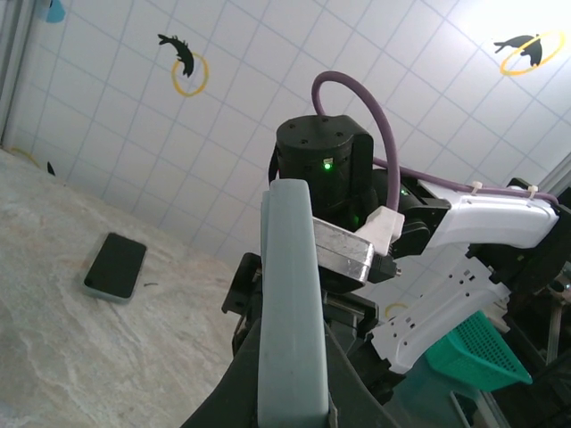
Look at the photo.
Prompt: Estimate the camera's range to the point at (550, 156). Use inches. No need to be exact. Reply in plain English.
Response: Estimated at 29 inches.

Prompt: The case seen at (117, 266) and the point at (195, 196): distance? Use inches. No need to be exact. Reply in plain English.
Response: My estimate is 10 inches.

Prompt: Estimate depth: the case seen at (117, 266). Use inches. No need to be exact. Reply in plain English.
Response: Approximately 22 inches.

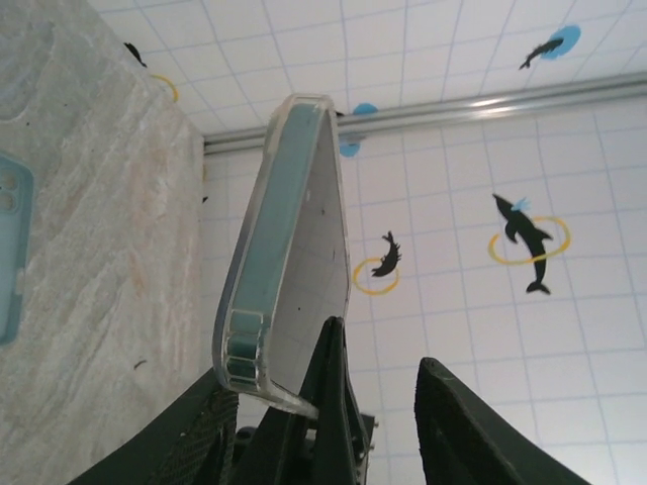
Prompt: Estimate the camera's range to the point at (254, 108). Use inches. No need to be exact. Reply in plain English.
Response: Estimated at 28 inches.

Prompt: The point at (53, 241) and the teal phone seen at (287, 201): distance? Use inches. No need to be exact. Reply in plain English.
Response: My estimate is 15 inches.

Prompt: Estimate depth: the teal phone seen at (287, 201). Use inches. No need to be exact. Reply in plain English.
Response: Approximately 3 inches.

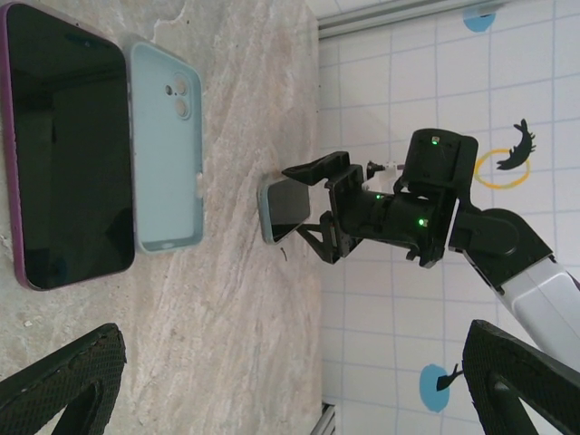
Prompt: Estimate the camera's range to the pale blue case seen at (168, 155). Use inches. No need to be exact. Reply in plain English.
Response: Estimated at 11 inches.

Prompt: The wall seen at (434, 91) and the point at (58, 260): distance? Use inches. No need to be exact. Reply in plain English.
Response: My estimate is 25 inches.

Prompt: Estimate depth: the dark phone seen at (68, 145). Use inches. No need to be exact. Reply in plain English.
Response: Approximately 8 inches.

